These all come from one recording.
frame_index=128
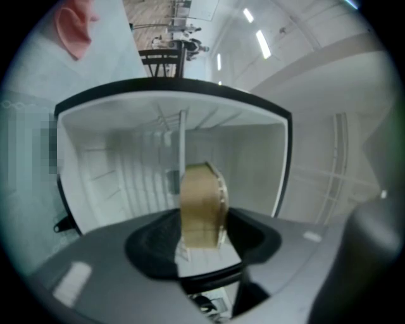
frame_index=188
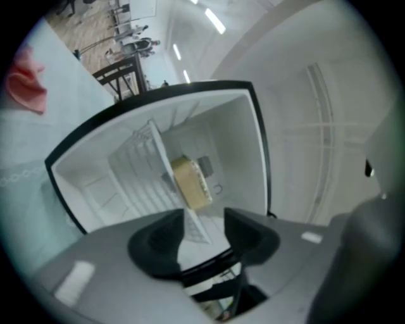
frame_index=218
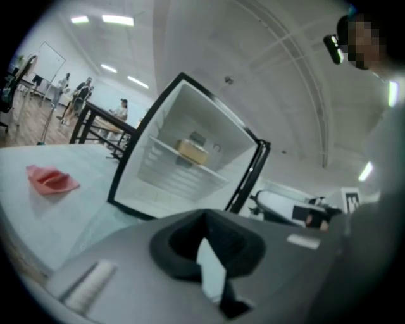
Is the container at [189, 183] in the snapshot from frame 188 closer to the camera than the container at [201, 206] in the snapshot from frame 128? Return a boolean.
False
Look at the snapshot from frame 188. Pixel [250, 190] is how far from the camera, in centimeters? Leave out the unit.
27.7
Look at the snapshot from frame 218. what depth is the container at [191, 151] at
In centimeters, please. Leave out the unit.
30.1
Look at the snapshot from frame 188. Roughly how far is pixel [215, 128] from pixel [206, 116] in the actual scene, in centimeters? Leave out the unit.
5.2
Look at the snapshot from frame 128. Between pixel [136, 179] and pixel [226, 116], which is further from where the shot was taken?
pixel [136, 179]
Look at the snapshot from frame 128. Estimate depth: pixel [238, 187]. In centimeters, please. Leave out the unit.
29.4
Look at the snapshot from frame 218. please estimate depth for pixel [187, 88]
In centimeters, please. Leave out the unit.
24.8
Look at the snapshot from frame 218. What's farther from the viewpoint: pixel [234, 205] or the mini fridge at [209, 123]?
mini fridge at [209, 123]
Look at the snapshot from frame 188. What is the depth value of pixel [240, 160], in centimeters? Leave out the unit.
26.5
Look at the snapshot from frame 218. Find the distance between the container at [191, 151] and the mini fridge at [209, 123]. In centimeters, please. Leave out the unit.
17.7
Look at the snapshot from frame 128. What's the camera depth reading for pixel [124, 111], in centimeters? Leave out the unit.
10.9
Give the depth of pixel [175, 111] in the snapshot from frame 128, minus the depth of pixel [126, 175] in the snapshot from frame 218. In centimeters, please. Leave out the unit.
-9.4
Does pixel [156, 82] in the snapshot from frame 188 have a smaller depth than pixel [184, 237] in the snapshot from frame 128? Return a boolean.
False
